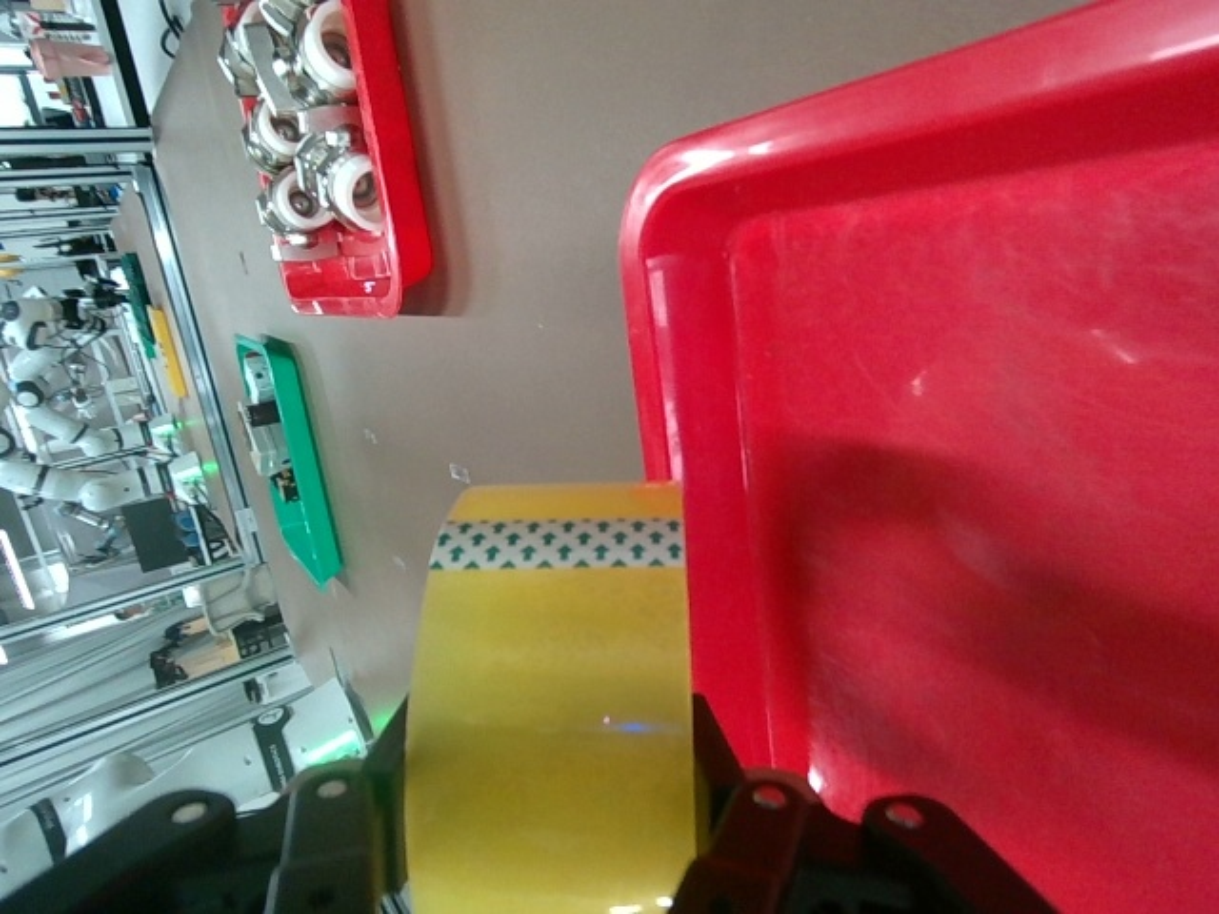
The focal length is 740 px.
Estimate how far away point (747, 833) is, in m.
0.105
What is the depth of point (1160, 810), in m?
0.176
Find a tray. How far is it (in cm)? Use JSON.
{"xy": [915, 381], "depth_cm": 20.2}
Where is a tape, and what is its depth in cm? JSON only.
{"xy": [557, 686], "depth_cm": 11.2}
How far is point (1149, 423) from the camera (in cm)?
15.7
